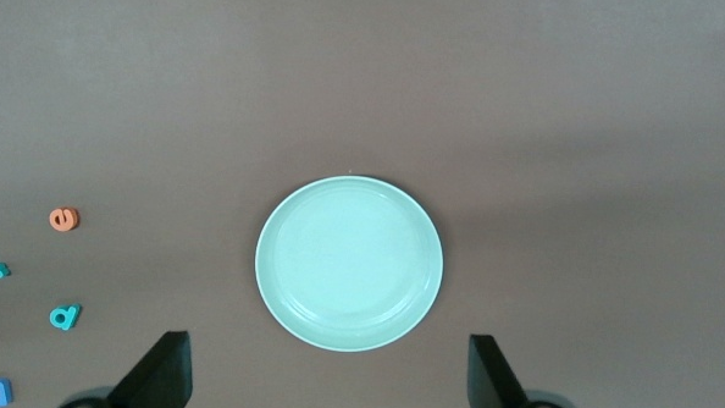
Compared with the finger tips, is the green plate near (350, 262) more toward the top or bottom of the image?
Top.
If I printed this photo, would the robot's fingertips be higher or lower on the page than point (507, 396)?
Higher.
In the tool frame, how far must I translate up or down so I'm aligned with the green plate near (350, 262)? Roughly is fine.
Down: 8 centimeters.
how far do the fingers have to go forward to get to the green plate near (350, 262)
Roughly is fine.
About 35 centimeters.
